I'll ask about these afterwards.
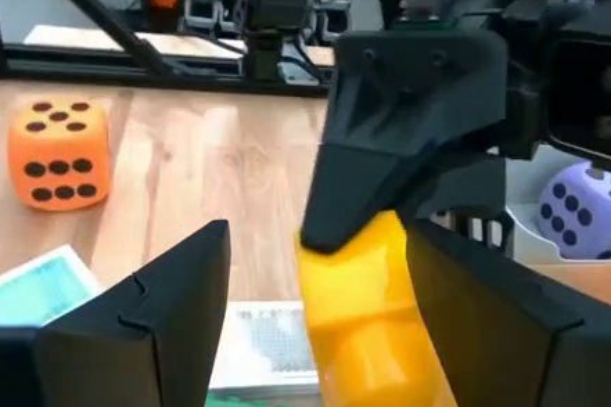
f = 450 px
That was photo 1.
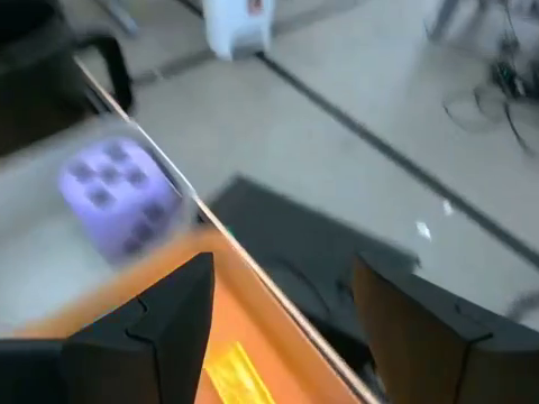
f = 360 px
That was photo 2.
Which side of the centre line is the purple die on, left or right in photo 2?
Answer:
left
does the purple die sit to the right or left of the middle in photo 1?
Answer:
right
